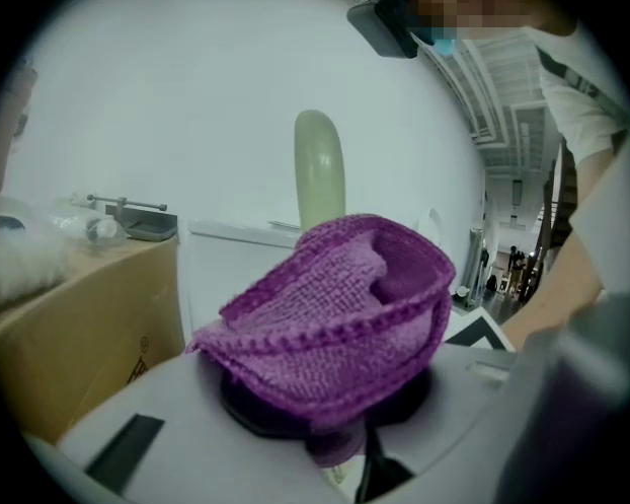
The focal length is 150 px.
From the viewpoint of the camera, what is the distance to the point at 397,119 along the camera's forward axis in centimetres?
61.8

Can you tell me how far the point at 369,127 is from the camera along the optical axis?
1.820 ft

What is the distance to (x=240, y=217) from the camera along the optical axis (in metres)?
0.43

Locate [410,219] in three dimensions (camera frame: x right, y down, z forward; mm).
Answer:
(509, -171, 725)

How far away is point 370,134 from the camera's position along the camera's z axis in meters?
0.56

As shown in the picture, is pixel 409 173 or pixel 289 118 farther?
pixel 409 173

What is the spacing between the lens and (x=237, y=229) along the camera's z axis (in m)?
0.24

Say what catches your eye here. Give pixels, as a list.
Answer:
- purple cloth (335, 326)

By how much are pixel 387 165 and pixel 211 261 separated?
77.2 cm

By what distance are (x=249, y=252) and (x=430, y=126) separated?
145.5cm

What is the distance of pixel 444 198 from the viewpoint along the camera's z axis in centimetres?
87.3

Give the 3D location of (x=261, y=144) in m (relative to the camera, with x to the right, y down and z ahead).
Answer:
(-0.172, -0.346, 0.416)

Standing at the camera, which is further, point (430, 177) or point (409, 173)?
point (430, 177)

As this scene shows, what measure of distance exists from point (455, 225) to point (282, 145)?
1381 millimetres

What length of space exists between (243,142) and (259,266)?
41.0cm

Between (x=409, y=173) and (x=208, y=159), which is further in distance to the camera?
(x=409, y=173)

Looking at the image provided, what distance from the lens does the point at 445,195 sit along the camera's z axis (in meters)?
0.88

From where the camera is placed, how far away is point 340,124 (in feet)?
1.65
